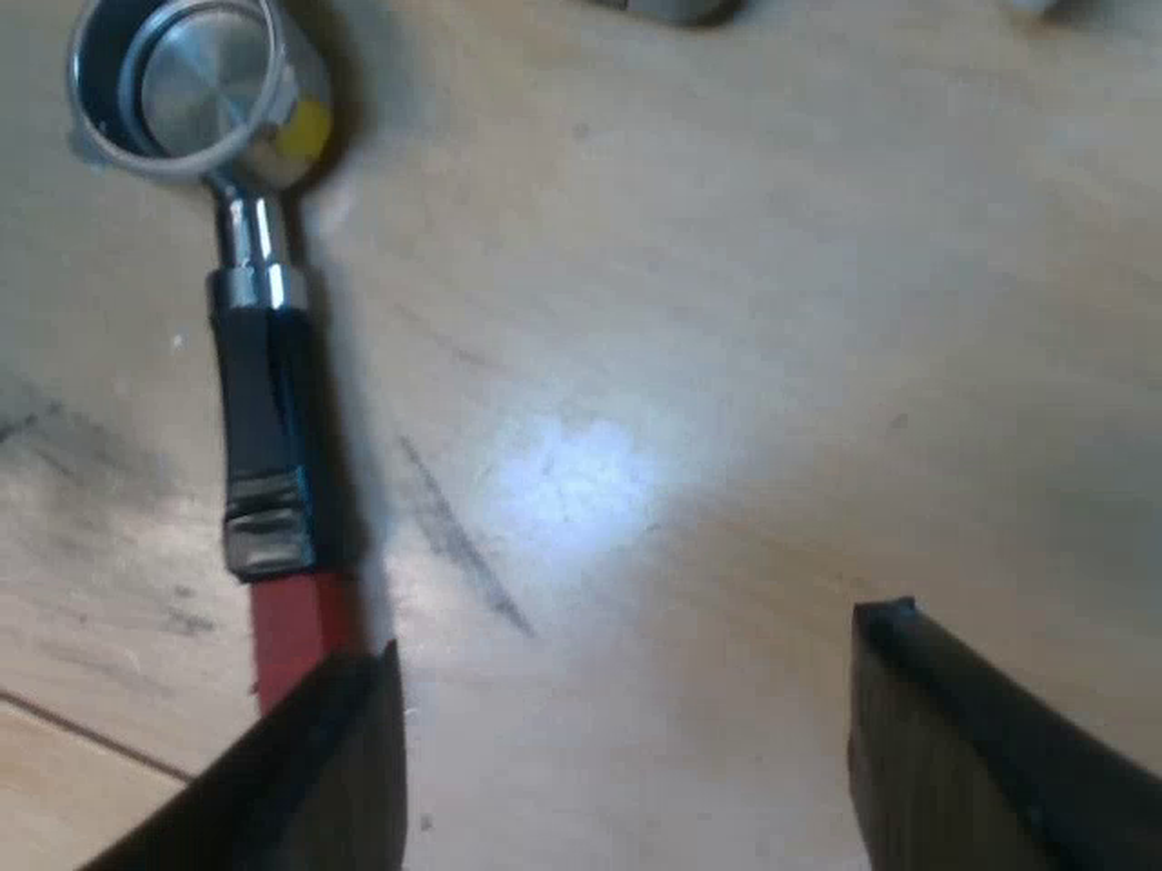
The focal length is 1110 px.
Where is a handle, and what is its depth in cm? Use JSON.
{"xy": [280, 534], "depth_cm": 28.7}
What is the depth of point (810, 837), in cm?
29.7
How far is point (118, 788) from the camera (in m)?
0.32
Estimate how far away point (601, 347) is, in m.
0.30
